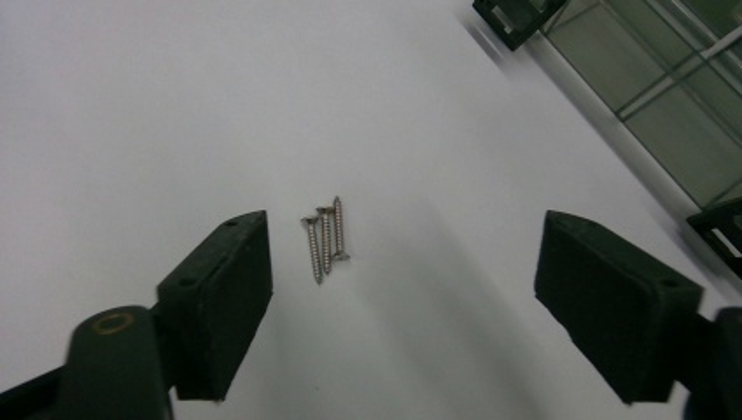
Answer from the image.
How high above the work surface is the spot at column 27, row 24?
It's 0.000 m up.

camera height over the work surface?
It's 0.139 m up.

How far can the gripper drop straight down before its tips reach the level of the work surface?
The drop is 0.029 m.

